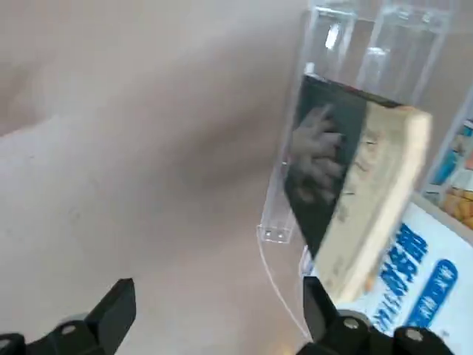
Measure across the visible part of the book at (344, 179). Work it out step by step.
Actual size ≈ 16.5 cm
Edges: (316, 271), (372, 95)
Size in the image = √((372 − 316)² + (271 − 95)²) = 185 px
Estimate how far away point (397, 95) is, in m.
0.363
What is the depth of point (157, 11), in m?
0.333
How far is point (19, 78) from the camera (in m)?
0.374
